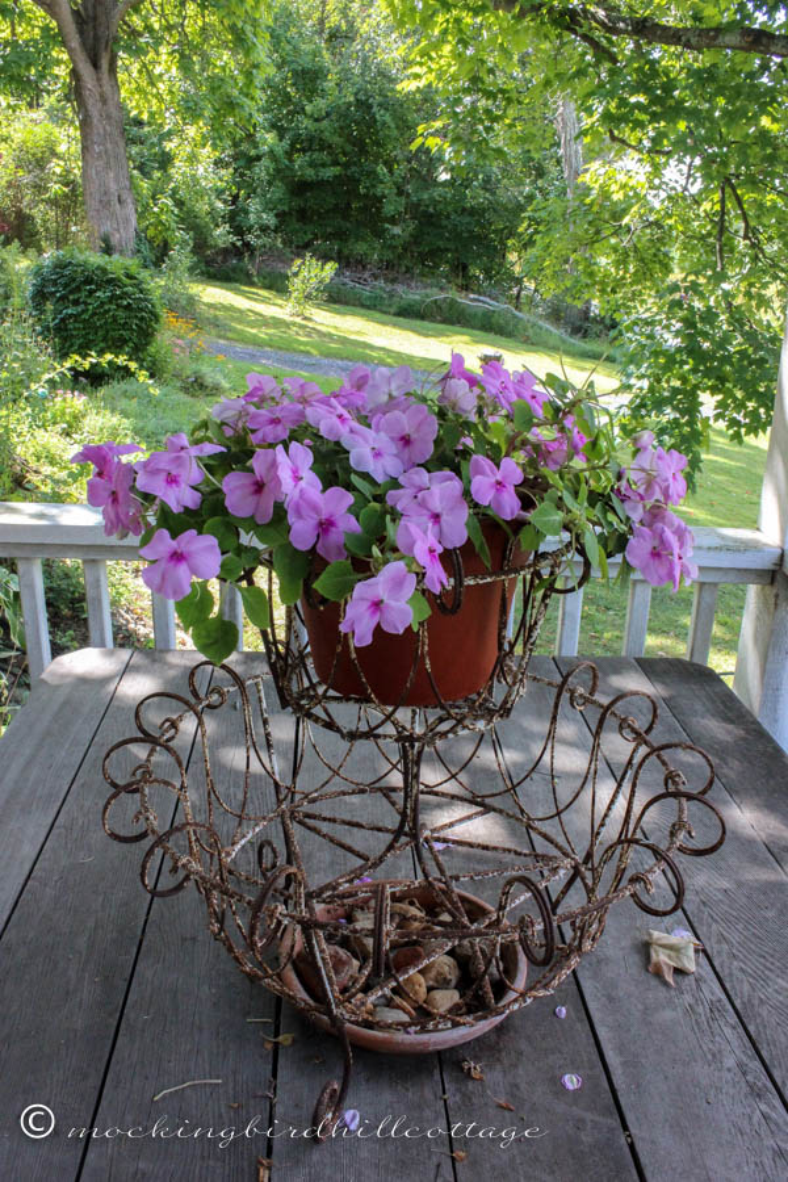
Input: Please tell me the depth of the potted plant @ <389, 512> as seen from the camera.
Output: 848 mm
Input: What's the depth to the terracotta pot @ <426, 1036>?
Output: 938 mm
Input: Give me the direct distance from the pile of pebbles @ <407, 951> to the terracotta pot @ <426, 1036>.
Output: 97 mm
Input: How far is it from the spot at <431, 670> over to the rusty wire plant stand @ <409, 825>?
Output: 200 mm
Input: For this photo, is the rusty wire plant stand @ <409, 825> or the spot at <306, 493> closer to the camera?
Output: the spot at <306, 493>
